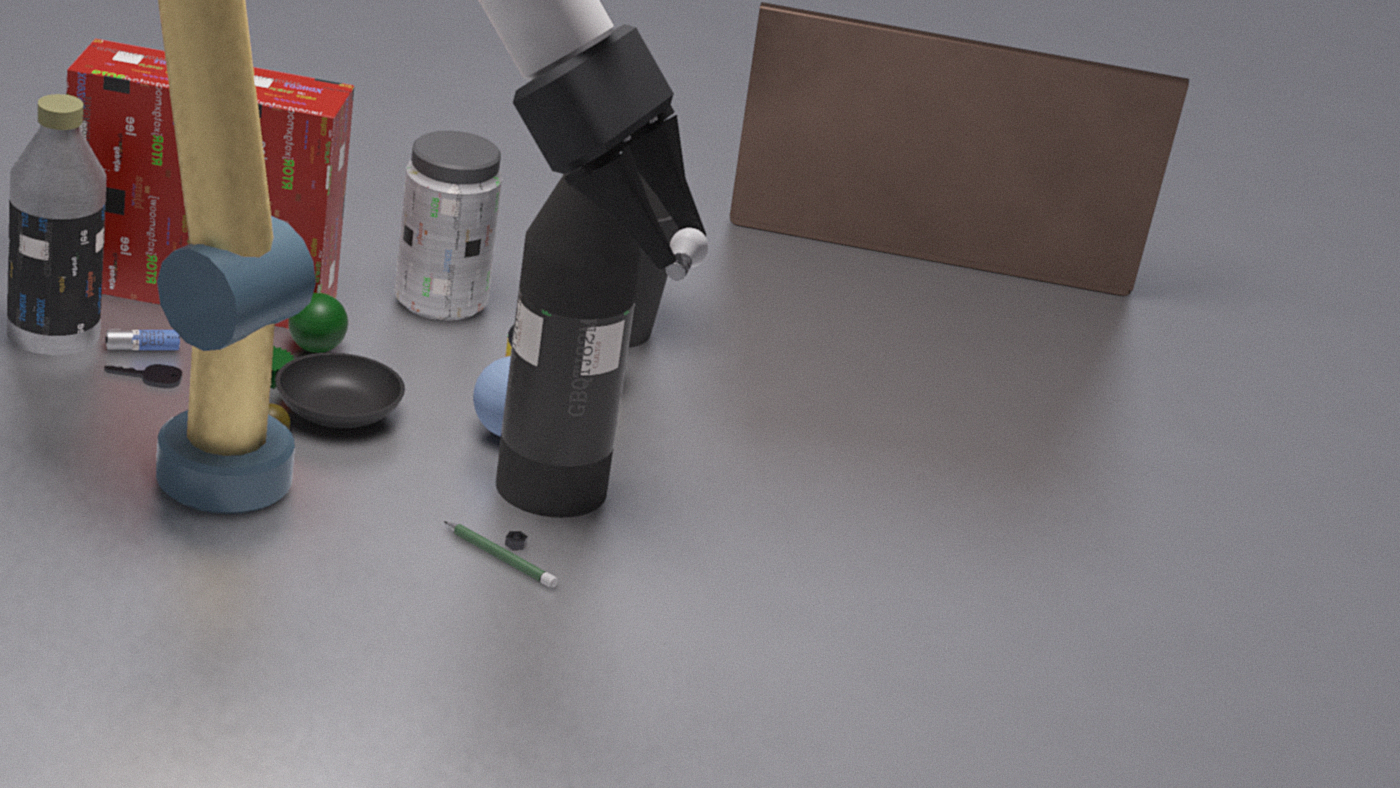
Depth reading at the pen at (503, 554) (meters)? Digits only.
1.8
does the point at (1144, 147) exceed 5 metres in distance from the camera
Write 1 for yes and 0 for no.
0
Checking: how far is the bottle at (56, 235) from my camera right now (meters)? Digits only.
1.9
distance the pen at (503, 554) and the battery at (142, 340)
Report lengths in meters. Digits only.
0.3
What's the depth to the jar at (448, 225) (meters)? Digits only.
2.0
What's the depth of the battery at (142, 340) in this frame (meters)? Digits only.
2.0
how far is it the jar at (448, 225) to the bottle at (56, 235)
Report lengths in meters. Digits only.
0.3
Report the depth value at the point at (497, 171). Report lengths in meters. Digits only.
2.0
